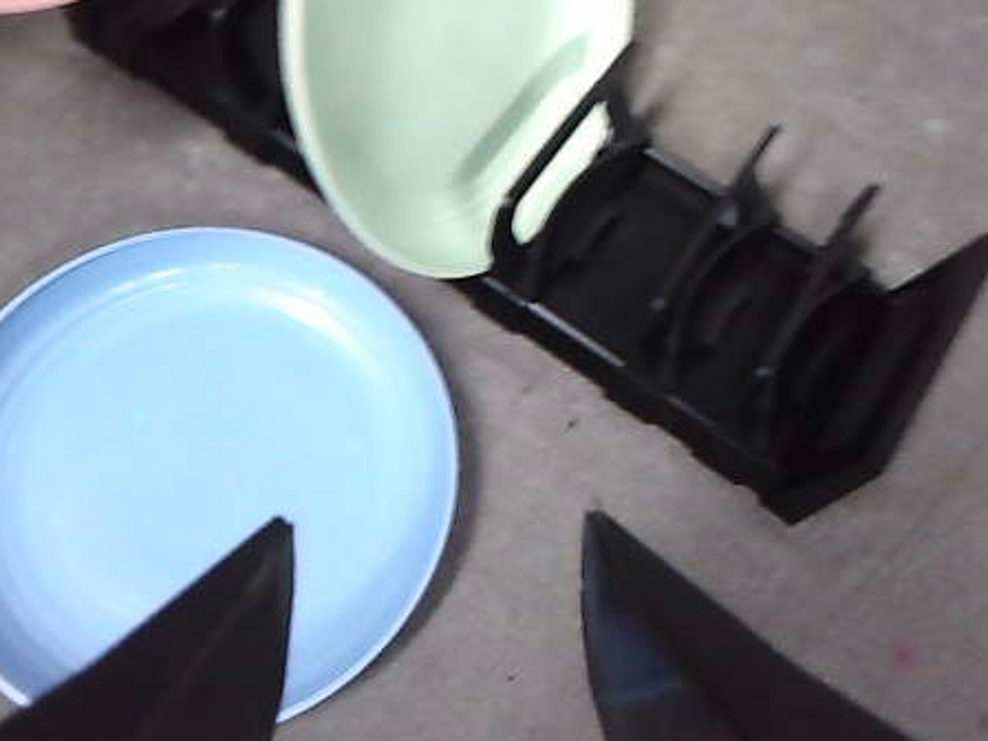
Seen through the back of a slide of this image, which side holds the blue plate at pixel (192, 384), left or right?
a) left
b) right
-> b) right
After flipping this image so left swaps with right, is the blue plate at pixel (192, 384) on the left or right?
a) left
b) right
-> b) right
